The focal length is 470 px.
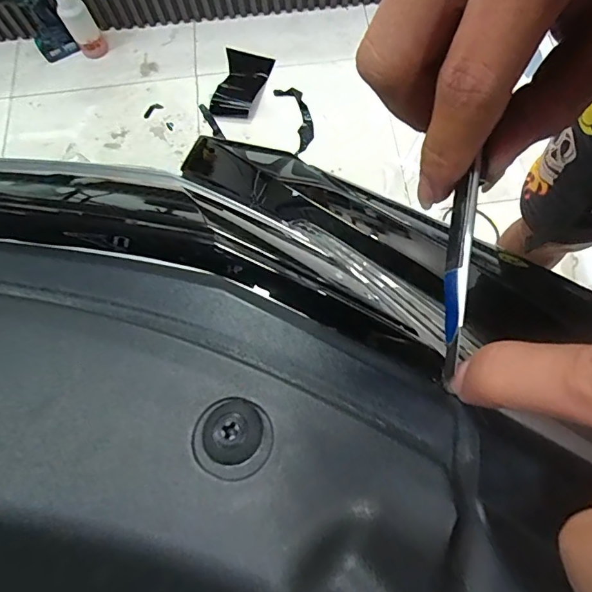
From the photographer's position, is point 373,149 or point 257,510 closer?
point 257,510

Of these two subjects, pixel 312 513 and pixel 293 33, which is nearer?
pixel 312 513

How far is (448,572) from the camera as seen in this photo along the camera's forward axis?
11.6 centimetres

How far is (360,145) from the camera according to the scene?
4.544ft

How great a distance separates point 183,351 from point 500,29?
130 mm

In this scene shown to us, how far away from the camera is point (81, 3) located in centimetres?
140.7

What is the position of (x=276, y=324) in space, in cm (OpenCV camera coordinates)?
(-0.6, 0.9, 16.0)

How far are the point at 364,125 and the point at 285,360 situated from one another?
54.59 inches

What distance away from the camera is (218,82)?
1490mm

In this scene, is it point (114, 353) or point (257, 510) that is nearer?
point (257, 510)

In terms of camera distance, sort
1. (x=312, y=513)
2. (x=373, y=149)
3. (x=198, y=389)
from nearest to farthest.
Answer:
(x=312, y=513), (x=198, y=389), (x=373, y=149)

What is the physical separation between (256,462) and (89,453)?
0.049 meters

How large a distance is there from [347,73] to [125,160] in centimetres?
75.1

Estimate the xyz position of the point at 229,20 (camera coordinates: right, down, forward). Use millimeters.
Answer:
(-230, -953, 1566)

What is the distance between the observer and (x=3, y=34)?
161.3 centimetres

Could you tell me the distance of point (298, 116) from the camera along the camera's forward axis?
144.6 centimetres

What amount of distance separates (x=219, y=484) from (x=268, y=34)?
170.4cm

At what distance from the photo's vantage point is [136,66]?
1562 mm

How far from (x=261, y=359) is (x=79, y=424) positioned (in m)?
0.056

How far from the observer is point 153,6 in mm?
1508

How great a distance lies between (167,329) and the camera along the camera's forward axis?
15.8cm

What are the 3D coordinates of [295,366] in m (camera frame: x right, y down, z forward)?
(0.000, 0.022, 0.150)

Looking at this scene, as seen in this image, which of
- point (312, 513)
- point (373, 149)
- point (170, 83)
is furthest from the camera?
point (170, 83)
